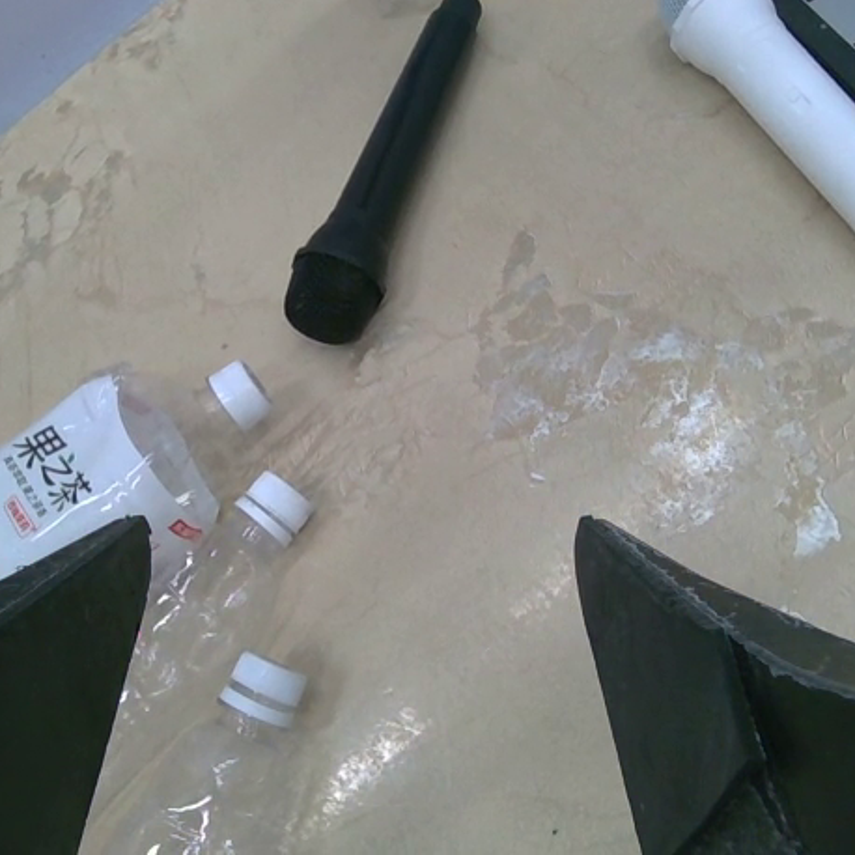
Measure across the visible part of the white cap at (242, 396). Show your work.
Physical span ≈ 2.9 cm
Endpoints: (224, 368), (259, 421)
Span in the image = √((259 - 224)² + (421 - 368)²) = 64 px
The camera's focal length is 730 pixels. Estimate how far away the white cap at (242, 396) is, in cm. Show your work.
Distance from the camera = focal length × physical span / span in the image = 730 × 2.9 / 64 = 33.1 cm
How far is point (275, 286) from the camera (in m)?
0.413
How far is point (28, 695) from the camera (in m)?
0.098
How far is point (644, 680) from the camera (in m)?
0.108
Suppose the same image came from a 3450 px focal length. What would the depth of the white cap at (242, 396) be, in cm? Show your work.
Distance from the camera = focal length × physical span / span in the image = 3450 × 2.9 / 64 = 156.3 cm
